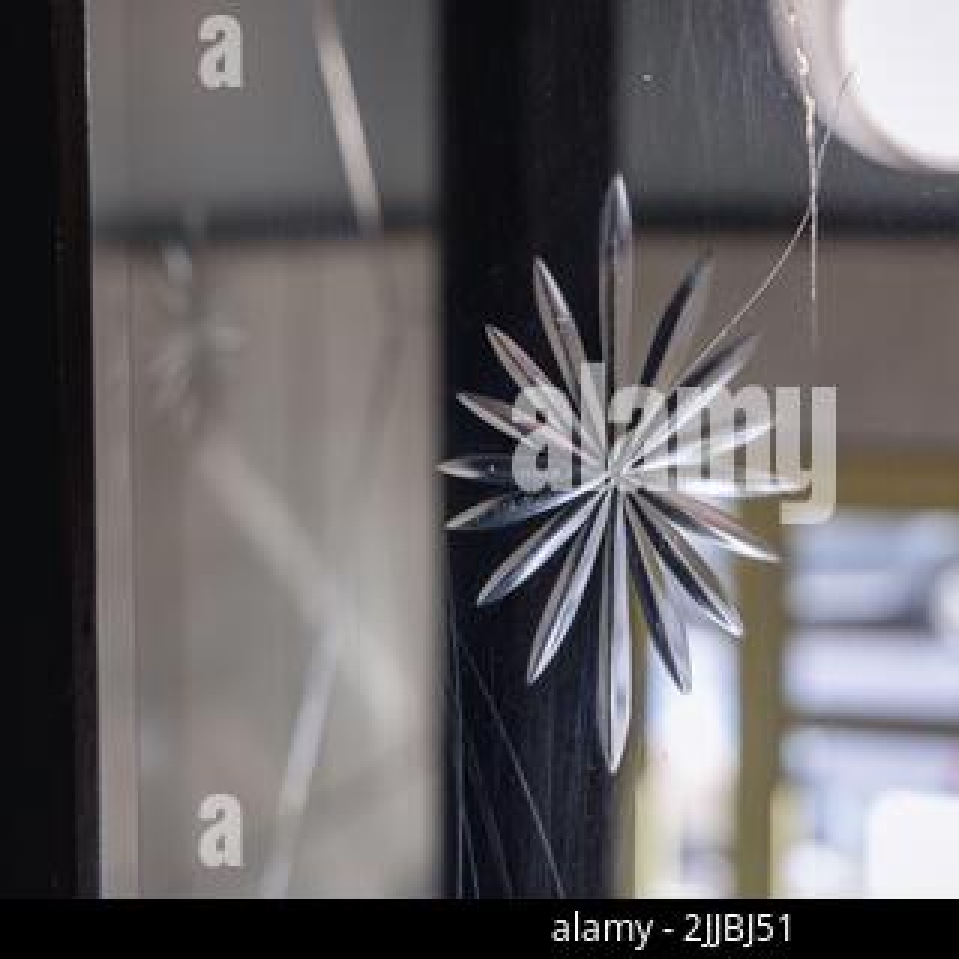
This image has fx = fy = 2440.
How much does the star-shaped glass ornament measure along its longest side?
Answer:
My estimate is 100 mm.
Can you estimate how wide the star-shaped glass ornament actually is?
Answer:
Approximately 60 mm.
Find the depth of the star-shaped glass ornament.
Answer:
Roughly 414 mm from the viewpoint.
